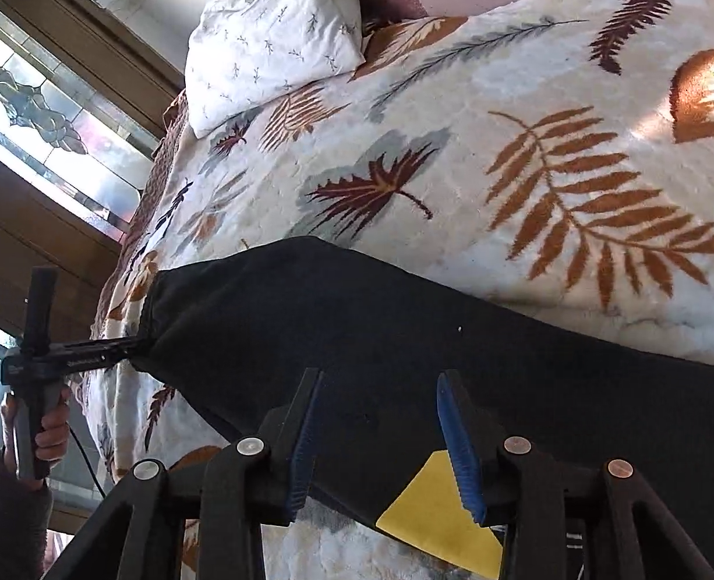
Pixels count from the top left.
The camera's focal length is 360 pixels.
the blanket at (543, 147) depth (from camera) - 195 mm
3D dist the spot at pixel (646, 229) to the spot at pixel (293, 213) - 279 mm
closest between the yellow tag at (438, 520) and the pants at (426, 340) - The yellow tag
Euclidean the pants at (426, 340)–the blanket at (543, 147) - 146 mm
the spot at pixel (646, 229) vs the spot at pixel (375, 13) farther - The spot at pixel (375, 13)
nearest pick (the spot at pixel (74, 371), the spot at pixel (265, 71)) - The spot at pixel (74, 371)
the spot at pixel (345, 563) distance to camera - 145 mm
